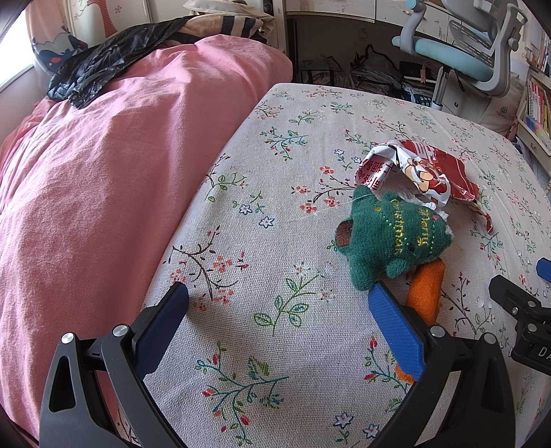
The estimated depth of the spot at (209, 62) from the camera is 31.1 cm.
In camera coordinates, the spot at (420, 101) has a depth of 97.4 cm.
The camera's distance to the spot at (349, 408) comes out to 7.3 cm.
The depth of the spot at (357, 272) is 10.4 cm.
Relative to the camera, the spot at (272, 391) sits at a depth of 8.1 cm.
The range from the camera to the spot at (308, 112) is 23.0 cm.
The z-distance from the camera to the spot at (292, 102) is 24.6 cm.
